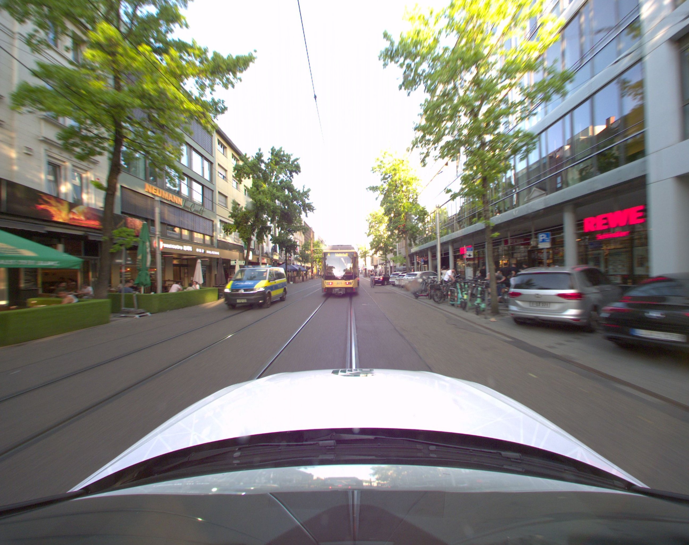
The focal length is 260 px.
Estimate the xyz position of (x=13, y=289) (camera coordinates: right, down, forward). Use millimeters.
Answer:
(-13938, 755, 10699)

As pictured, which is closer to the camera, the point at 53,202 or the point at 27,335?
the point at 27,335

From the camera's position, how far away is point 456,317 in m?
9.19

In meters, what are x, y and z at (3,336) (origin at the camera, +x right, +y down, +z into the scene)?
(-8.45, 1.57, 6.30)

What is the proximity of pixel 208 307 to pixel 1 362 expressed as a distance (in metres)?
7.97

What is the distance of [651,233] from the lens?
740 cm

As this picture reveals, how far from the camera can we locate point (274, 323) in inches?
319

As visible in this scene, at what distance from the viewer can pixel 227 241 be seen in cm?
2934

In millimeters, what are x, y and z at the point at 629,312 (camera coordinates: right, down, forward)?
(4808, 707, 4431)

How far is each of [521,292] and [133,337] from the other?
10471 millimetres

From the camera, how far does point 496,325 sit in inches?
301

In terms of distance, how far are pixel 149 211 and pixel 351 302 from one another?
15528mm

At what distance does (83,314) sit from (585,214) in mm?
20578

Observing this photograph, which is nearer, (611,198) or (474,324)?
(474,324)

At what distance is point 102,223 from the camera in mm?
12129

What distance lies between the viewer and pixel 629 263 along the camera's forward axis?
1150 cm

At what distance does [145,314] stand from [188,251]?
347 inches

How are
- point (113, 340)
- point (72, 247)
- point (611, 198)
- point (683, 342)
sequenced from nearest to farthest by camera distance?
point (683, 342)
point (113, 340)
point (611, 198)
point (72, 247)

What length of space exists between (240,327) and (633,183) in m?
13.2

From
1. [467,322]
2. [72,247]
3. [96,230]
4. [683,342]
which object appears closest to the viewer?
[683,342]

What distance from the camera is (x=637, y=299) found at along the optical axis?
4.48 meters

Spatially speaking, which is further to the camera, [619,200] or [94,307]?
[619,200]

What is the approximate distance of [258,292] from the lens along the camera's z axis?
11526 mm
